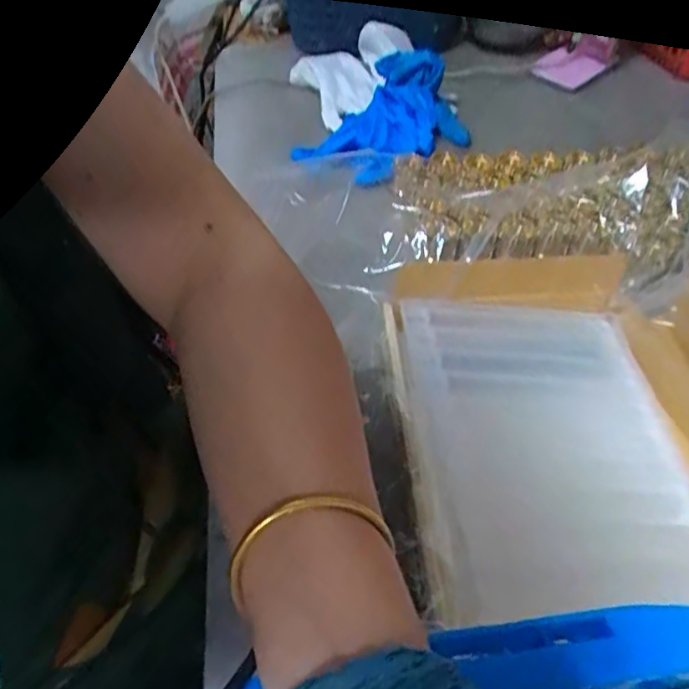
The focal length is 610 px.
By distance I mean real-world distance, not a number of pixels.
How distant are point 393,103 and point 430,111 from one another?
38 mm

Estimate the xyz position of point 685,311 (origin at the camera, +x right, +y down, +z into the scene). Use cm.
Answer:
(22.2, -2.2, 40.0)

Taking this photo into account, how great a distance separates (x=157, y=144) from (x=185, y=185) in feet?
0.068

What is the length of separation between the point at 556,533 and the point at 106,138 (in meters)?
0.280

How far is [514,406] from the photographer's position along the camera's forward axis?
0.371 metres

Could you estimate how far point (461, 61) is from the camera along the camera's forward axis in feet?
2.585

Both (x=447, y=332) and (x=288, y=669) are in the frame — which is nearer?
(x=288, y=669)

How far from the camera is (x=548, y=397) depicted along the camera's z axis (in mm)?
376

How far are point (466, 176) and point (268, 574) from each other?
1.375 ft

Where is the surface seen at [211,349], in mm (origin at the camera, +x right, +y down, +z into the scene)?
(-56, 2, 260)

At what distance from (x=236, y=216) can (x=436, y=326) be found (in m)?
0.169

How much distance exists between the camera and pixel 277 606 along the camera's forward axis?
215 mm

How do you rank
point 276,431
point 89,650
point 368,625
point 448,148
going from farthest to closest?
point 448,148, point 89,650, point 276,431, point 368,625

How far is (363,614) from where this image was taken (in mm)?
199

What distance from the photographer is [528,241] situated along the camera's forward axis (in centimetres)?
49.7

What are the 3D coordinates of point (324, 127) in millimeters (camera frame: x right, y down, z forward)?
(-21, -227, 641)

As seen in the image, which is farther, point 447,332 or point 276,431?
point 447,332

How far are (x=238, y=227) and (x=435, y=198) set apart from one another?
275 millimetres

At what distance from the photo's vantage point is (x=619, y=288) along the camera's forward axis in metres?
0.431

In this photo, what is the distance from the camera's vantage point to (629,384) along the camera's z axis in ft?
1.322

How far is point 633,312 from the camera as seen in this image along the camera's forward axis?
1.386 feet

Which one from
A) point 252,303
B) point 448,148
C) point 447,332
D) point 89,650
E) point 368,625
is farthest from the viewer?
point 448,148

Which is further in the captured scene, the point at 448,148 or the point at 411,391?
the point at 448,148
